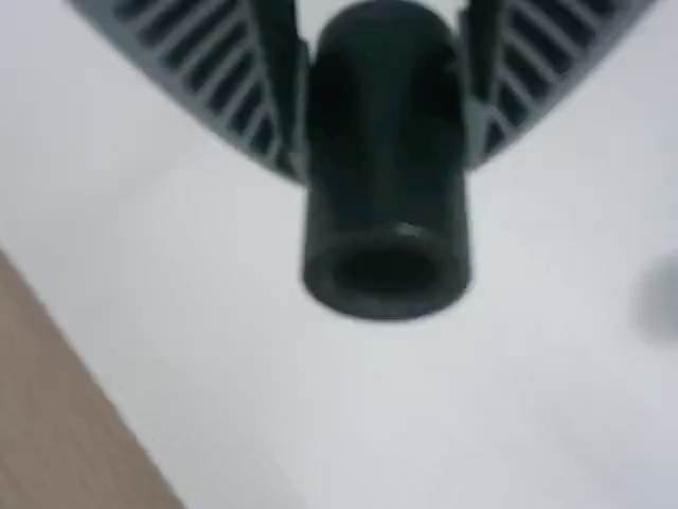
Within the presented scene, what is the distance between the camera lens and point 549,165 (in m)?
0.255

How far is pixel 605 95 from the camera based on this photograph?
251 millimetres

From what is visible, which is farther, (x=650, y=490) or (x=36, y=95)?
(x=650, y=490)

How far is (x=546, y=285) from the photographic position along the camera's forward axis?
268 millimetres

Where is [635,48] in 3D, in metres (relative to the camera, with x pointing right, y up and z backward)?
(0.156, 0.103, -0.249)

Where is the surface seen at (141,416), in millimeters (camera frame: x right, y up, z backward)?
(-98, -87, -248)

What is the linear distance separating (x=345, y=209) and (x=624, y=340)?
0.281 m

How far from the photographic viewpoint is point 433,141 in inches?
2.75

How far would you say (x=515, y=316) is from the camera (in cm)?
26.9

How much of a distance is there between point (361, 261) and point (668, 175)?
26.5cm

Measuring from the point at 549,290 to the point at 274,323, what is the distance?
153 millimetres

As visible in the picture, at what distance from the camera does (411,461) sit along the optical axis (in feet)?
0.904

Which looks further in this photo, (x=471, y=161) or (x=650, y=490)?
(x=650, y=490)

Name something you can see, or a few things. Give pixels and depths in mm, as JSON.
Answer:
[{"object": "black sleeve", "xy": [387, 213], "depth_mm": 64}]

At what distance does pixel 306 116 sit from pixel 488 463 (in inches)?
10.66

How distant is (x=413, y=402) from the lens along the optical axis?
26.9 cm

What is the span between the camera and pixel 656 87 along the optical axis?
25.3 centimetres
